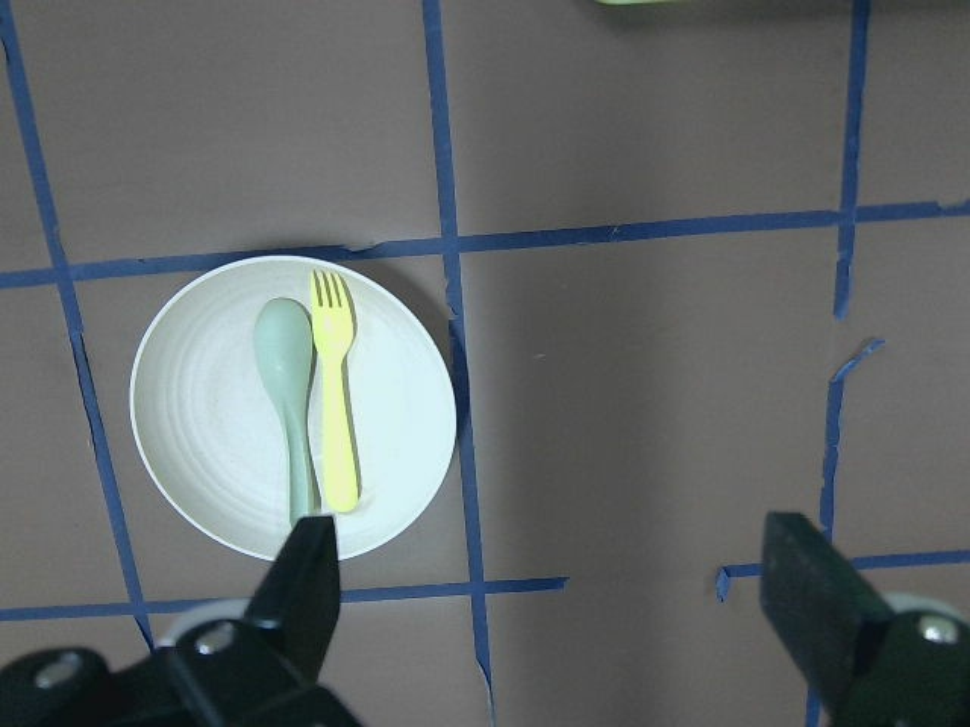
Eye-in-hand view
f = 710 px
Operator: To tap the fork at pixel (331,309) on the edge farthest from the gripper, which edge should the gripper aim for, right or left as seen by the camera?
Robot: left
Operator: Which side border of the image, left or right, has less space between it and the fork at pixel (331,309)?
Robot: left
